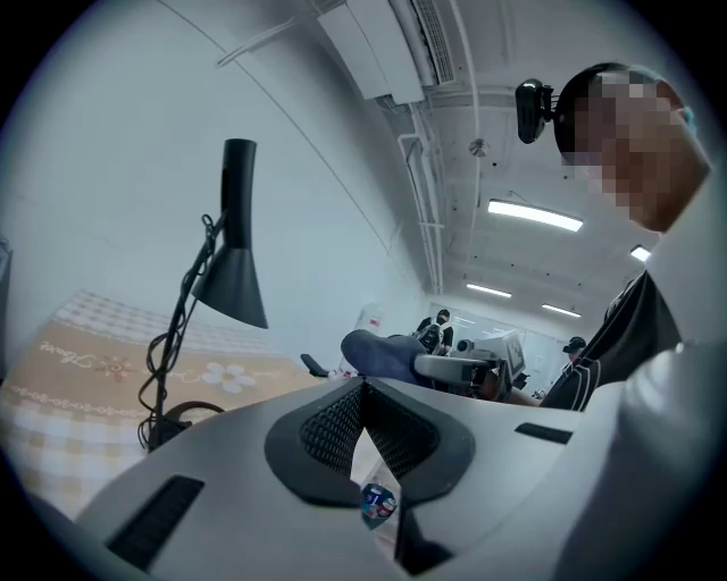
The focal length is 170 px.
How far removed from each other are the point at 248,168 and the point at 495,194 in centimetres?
344.1

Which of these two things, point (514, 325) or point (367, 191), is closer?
point (367, 191)

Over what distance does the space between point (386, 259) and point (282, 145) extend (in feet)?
6.300

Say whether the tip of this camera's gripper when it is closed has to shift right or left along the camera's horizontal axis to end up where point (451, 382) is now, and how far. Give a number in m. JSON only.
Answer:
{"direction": "right", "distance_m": 0.095}

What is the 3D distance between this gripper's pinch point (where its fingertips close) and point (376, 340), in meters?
0.067

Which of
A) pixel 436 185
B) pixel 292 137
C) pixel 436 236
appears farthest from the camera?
pixel 436 236

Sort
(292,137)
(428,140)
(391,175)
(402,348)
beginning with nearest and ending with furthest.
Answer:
(402,348), (292,137), (428,140), (391,175)

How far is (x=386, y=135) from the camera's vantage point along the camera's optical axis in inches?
68.82

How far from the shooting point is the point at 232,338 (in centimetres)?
74.3

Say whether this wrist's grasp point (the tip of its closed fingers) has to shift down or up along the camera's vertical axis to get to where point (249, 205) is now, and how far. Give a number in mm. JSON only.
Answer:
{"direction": "up", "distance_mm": 177}

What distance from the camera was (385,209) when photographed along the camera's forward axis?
215.8 cm

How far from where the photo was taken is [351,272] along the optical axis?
1.876 metres

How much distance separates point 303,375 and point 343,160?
1.704 meters

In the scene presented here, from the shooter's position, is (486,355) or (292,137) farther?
(292,137)

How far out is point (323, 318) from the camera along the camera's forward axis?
165.4 centimetres

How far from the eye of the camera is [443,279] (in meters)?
5.387

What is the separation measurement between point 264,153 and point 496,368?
4.503 ft

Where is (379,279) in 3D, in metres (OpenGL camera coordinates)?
(0.261, 0.172, -2.470)

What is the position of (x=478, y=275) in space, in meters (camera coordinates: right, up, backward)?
(3.567, 0.503, -4.650)

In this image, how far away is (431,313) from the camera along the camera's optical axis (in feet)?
17.483

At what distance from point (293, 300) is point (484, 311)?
5.470 meters

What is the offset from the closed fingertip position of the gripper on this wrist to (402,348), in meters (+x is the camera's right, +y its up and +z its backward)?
(0.038, -0.012, -0.076)

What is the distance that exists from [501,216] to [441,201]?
1590 millimetres

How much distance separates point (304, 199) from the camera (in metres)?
1.157

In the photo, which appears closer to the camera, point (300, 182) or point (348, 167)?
point (300, 182)

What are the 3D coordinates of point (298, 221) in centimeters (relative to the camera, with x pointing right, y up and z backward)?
(-46.7, 51.3, -116.7)

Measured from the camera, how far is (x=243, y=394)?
0.419 meters
